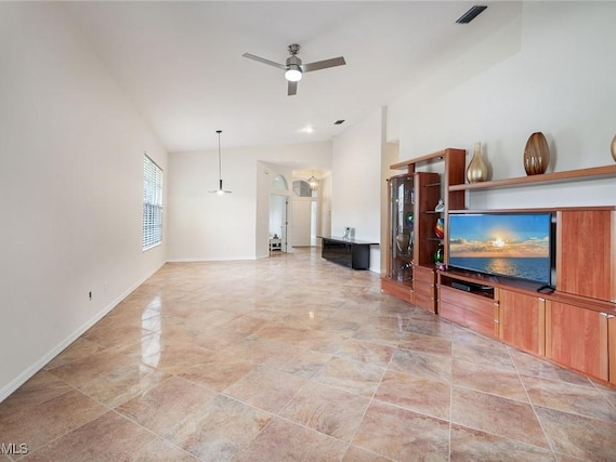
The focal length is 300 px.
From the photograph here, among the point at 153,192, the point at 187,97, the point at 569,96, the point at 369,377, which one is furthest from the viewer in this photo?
the point at 153,192

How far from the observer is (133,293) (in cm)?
470

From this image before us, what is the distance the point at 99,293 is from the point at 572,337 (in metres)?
4.70

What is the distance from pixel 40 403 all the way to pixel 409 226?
4.44 meters

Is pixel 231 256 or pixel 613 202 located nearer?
pixel 613 202

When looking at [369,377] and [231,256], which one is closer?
[369,377]

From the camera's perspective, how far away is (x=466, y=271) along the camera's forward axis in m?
3.73

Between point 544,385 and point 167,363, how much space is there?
2917 millimetres

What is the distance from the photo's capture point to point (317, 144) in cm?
910

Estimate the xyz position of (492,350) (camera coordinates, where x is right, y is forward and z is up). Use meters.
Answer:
(1.72, 2.85, -1.11)

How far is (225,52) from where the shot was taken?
11.6ft

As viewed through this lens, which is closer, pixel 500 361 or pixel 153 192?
pixel 500 361

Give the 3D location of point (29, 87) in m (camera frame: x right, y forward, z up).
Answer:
(-2.08, 2.18, 1.07)

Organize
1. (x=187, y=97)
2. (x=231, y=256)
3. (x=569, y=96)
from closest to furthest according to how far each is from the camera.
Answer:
(x=569, y=96) → (x=187, y=97) → (x=231, y=256)

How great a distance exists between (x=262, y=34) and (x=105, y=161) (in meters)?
2.43

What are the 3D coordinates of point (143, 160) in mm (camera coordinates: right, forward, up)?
(-3077, 5500, 1312)

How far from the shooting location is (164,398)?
1.99m

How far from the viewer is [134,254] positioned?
5.04 metres

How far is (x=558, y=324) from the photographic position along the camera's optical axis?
8.34 feet

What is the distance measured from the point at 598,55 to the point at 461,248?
210 cm

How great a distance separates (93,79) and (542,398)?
5038 mm

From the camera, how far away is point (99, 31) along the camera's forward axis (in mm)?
2970

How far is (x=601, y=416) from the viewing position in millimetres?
1915
